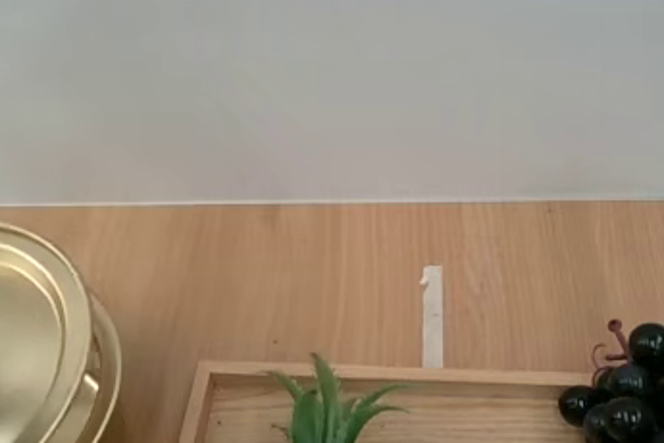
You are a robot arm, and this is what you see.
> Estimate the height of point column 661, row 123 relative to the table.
0.061 m.
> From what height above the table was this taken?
0.365 m.
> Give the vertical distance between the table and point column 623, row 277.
0.000 m.
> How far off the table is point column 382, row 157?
0.039 m.
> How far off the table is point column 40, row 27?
0.146 m.
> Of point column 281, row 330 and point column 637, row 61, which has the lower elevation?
Point column 281, row 330.
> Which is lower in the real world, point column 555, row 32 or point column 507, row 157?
Point column 507, row 157.
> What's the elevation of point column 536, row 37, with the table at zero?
0.124 m.
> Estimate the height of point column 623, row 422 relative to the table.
0.067 m.
